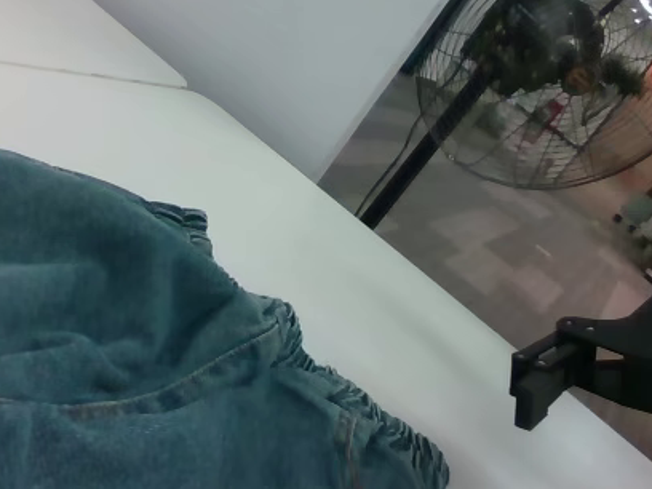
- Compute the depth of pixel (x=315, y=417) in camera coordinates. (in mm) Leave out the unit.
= 456
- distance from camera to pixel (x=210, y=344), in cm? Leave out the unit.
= 44.4
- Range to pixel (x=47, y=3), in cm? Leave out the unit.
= 86.8
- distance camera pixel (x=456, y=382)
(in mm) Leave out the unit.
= 691
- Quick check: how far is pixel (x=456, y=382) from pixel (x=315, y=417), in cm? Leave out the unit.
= 25.5
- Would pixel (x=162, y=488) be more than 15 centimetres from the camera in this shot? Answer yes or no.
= yes
